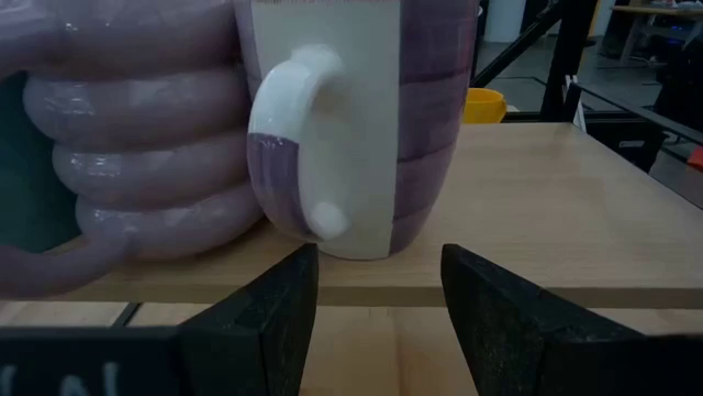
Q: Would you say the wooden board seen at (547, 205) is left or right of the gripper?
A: right
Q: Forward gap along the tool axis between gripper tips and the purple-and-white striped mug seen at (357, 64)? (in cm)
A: 1.3 cm
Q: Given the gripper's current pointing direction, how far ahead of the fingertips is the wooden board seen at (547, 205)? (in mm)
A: 85 mm
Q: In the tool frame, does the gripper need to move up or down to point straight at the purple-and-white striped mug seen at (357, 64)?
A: up
